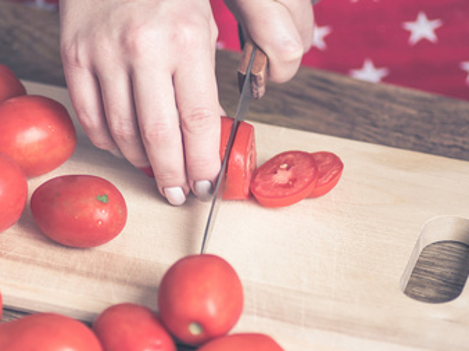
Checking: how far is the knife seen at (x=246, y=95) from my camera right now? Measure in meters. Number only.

0.687

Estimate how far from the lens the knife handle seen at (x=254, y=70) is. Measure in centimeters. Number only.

68.3

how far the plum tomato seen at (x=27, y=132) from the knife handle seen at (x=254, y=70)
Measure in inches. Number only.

5.1

